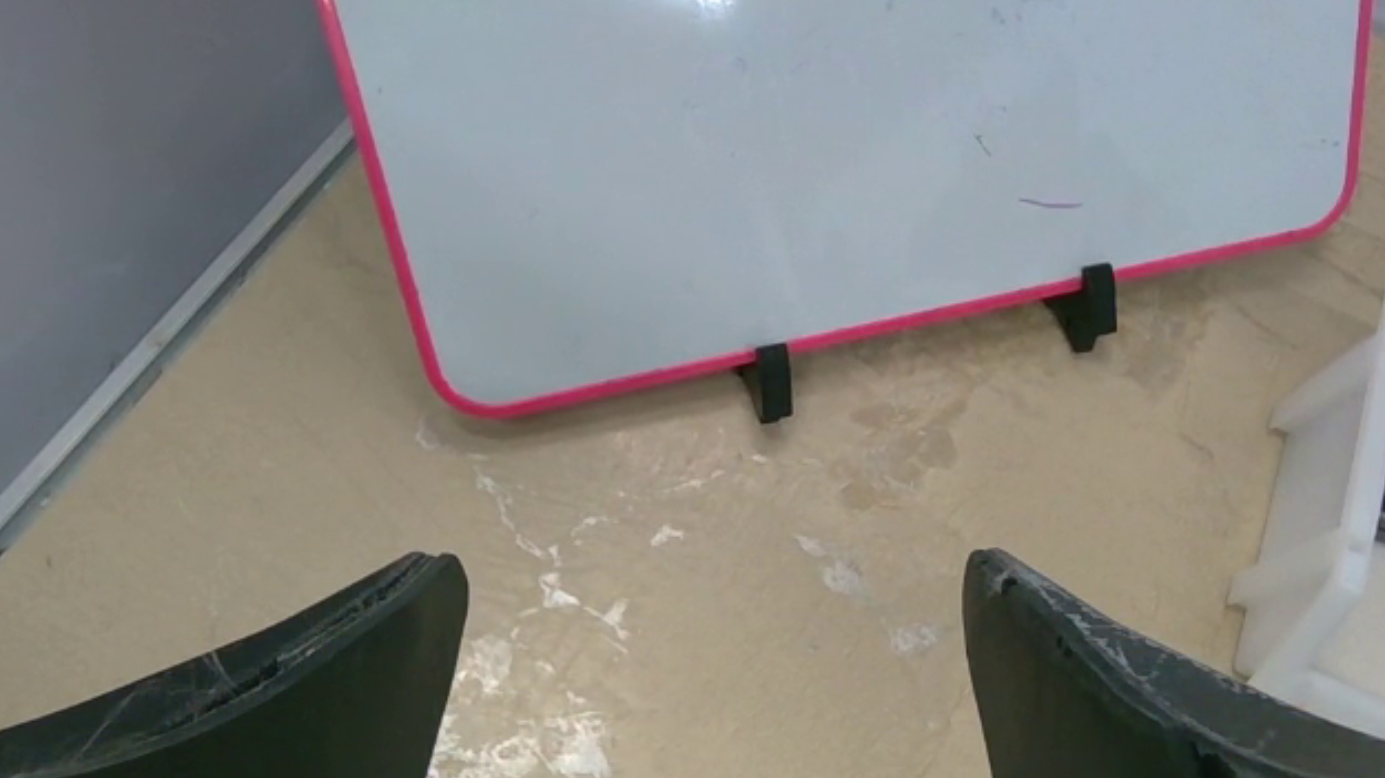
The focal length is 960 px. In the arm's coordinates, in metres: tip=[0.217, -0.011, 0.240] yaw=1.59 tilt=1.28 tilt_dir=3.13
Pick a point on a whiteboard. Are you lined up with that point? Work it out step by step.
Whiteboard: at (787, 107)
Where the gripper would land, going straight down: (672, 750)
Offset right in the image ≈ 0.033 m
Offset up in the image ≈ 0.221 m
Image right, in the arm's axes = (cos(yaw), sin(yaw)) = (cos(1.59), sin(1.59)) = (-0.019, 1.000)
Image up, in the arm's axes = (-sin(yaw), cos(yaw)) = (-1.000, -0.019)
Move = offset right × image right + offset up × image up = 0.033 × (-0.019, 1.000) + 0.221 × (-1.000, -0.019) = (-0.222, 0.029) m
New position = tip + move = (0.217, -0.011) + (-0.222, 0.029) = (-0.005, 0.018) m
Distance to move = √((-0.222)² + 0.029²) = 0.224 m
Lined up (within 0.02 m)? 0.224 ≥ 0.02, so no
